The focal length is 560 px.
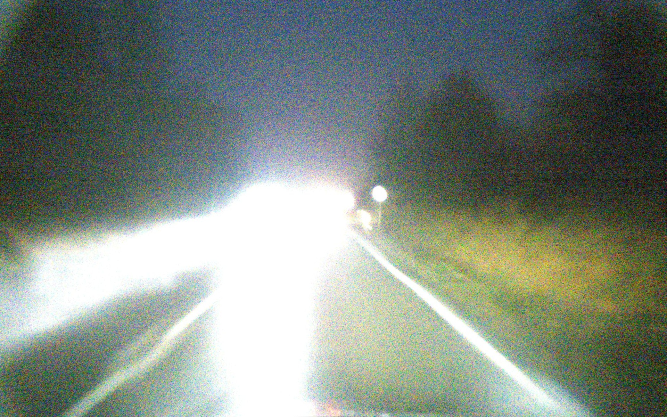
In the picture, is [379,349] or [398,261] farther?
[398,261]

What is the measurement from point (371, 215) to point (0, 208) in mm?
30733

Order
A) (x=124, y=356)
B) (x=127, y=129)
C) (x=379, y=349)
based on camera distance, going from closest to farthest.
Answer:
1. (x=124, y=356)
2. (x=379, y=349)
3. (x=127, y=129)

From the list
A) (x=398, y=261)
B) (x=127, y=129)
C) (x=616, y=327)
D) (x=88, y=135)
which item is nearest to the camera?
(x=616, y=327)

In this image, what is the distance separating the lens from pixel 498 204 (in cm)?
2493

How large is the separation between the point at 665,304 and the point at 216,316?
21.2ft

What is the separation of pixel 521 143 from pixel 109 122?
23763 mm

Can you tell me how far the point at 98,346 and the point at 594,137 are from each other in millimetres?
18011

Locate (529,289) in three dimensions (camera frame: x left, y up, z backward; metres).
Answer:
(-4.00, -1.70, -11.77)

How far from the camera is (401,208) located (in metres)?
36.0

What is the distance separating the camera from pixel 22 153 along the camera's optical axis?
20342 millimetres

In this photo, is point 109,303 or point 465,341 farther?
point 109,303

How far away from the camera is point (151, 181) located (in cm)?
3615

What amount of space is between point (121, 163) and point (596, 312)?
26.1 m

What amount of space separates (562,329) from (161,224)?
27.9m

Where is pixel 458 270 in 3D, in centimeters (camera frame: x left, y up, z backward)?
(-318, -166, -1490)

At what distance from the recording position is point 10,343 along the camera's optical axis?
19.9 feet

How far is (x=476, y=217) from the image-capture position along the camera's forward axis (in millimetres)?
25082

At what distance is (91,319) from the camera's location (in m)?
7.54

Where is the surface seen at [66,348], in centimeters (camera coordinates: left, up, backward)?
(297, -149, -612)

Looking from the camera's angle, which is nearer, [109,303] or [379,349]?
[379,349]

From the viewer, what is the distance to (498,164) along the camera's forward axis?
26620mm

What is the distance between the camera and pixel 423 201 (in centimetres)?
3585
